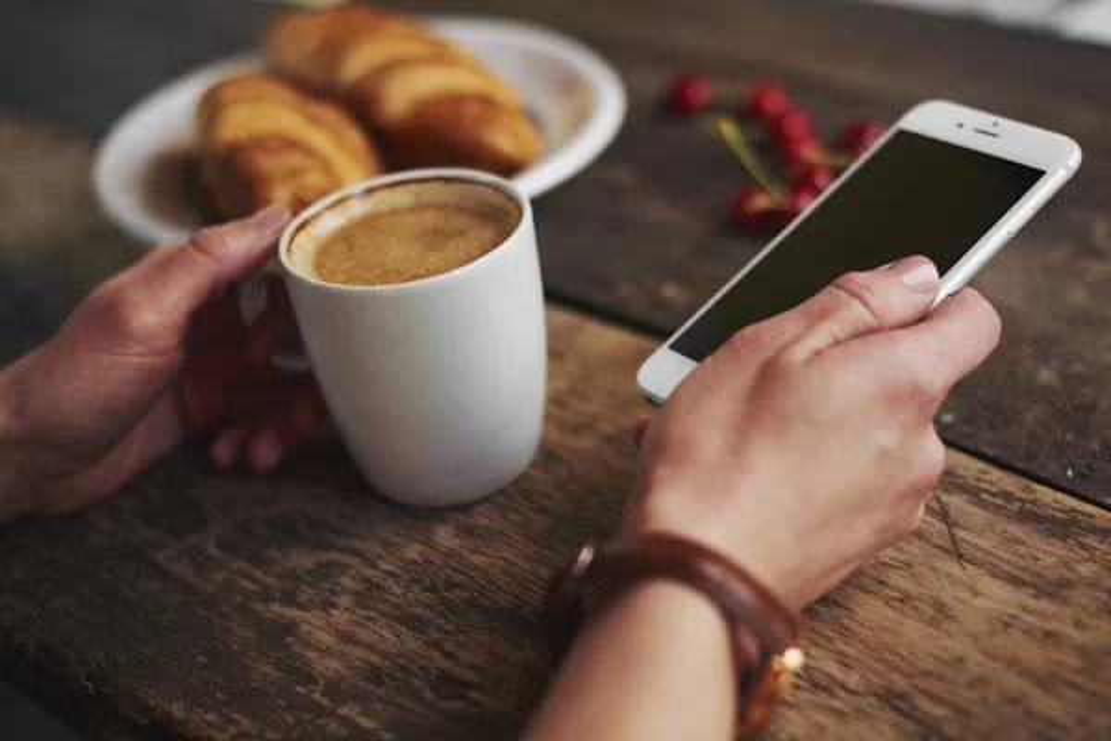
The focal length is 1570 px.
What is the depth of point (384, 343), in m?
0.444
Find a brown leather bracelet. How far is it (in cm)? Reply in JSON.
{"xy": [711, 580], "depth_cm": 38.6}
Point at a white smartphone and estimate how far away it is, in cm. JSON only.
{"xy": [886, 223], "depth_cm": 49.2}
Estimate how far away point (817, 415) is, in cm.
40.5
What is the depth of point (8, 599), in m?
0.477
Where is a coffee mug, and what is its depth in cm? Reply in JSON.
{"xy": [430, 358], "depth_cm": 44.9}
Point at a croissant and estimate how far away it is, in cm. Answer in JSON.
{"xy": [276, 147], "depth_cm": 59.3}
